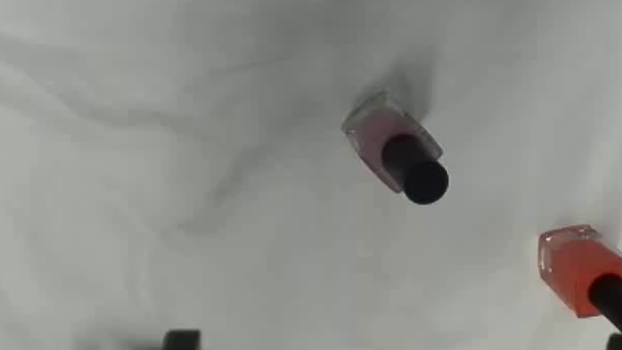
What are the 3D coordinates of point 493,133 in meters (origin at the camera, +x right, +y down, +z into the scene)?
(0.086, -0.019, 0.367)

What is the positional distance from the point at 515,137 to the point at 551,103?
0.073ft

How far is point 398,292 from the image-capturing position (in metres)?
0.39

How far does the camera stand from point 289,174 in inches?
14.18

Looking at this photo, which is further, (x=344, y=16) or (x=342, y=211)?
(x=342, y=211)

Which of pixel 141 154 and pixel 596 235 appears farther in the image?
pixel 596 235

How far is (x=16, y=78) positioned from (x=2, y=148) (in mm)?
34

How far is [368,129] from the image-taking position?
331 mm

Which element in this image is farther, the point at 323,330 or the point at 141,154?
the point at 323,330

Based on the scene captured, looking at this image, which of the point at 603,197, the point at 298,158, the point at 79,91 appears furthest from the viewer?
the point at 603,197

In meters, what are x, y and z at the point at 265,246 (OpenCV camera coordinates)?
(-0.023, 0.035, 0.370)

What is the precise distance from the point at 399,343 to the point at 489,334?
4.9 centimetres

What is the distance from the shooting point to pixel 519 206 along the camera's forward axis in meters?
0.38

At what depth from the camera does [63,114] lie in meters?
0.34

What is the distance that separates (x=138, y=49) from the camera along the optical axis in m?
0.33

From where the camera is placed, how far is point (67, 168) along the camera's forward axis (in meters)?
0.34

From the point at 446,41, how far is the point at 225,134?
0.355ft

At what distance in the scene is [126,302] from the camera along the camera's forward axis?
36.9cm

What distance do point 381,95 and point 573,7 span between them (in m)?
0.09

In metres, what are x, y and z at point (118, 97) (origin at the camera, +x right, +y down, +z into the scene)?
(-0.087, -0.034, 0.337)

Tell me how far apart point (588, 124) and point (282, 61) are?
0.490 feet

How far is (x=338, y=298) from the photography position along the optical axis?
38.5 cm

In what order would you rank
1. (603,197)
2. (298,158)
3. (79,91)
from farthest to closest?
(603,197) → (298,158) → (79,91)
